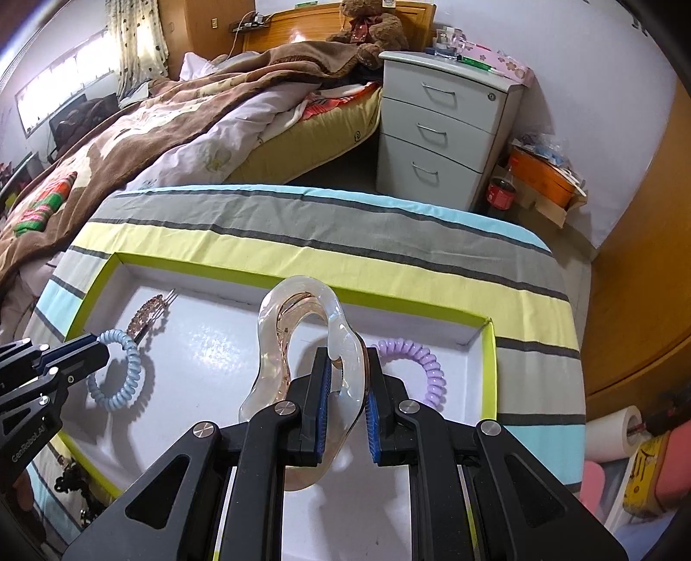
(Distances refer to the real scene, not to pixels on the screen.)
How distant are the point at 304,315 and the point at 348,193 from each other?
0.146 m

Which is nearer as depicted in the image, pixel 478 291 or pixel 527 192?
pixel 478 291

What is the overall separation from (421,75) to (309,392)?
84.3cm

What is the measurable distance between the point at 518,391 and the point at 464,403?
0.042m

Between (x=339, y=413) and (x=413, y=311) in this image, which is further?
(x=413, y=311)

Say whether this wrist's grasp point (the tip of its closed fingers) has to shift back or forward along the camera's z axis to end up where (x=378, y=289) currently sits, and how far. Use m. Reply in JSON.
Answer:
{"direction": "forward", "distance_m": 0.048}

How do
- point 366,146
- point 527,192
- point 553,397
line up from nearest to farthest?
point 553,397, point 527,192, point 366,146

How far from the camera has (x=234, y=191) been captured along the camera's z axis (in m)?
0.239

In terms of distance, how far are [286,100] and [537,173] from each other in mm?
866

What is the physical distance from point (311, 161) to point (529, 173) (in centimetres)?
76.6

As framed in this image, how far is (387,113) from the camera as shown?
0.733 metres

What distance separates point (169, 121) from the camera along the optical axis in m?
0.593

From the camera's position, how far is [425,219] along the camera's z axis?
215mm

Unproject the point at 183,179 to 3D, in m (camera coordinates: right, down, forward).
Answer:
(-0.316, -0.219, 0.424)

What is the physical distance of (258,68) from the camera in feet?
2.573

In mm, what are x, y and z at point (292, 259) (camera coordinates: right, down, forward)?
(-37, -22, 192)

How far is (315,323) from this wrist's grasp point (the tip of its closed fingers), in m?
0.039

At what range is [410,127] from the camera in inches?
28.40

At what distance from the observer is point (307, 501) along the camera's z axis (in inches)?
4.09

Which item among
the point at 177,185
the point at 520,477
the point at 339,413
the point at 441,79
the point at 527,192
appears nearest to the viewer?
the point at 520,477

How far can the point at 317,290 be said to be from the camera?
0.127m

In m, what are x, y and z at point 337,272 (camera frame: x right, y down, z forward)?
(-0.004, -0.012, 0.185)

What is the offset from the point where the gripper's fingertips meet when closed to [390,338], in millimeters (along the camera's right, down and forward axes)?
(26, -8, 22)

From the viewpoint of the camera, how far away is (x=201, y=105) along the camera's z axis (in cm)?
64.1

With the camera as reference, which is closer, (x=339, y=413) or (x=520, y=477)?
(x=520, y=477)

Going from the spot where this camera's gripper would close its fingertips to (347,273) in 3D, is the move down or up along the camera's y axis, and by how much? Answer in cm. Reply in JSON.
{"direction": "up", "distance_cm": 4.8}

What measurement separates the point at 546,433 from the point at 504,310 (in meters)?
0.095
